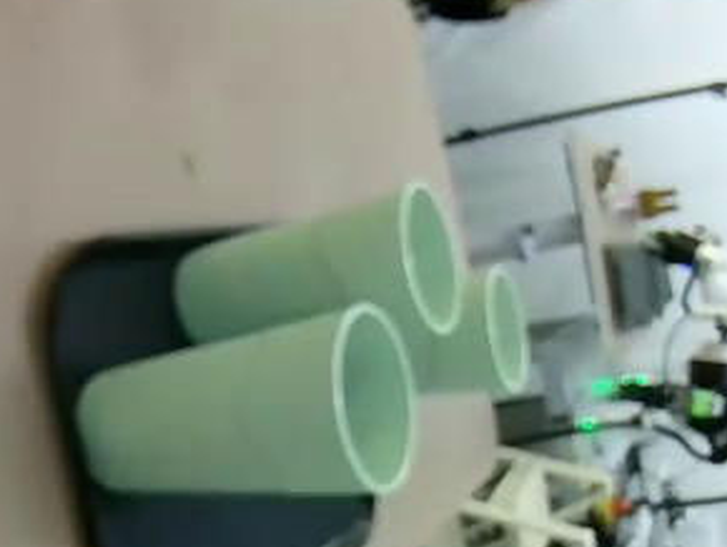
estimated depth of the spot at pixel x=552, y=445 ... 2.42 m
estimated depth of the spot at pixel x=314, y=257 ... 0.50 m
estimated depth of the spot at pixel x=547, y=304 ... 2.85 m
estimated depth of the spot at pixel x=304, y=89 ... 0.79 m
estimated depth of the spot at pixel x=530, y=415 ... 2.71 m
